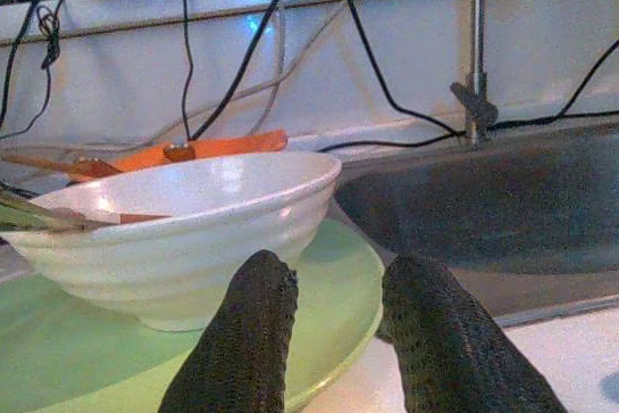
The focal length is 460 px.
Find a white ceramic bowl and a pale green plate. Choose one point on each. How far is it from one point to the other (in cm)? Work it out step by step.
White ceramic bowl: at (162, 272), depth ≈ 17.5 cm
Pale green plate: at (51, 380), depth ≈ 18.0 cm
Gap across the image ≈ 6.3 cm
Depth gap = 18.0 - 17.5 = 0.5 cm
Straight-line distance = sqrt(gap across the image^2 + depth gap^2) = sqrt(6.3^2 + 0.5^2) = 6.3 cm
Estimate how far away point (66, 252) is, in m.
0.161
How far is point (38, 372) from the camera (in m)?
0.186
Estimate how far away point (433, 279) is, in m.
0.086
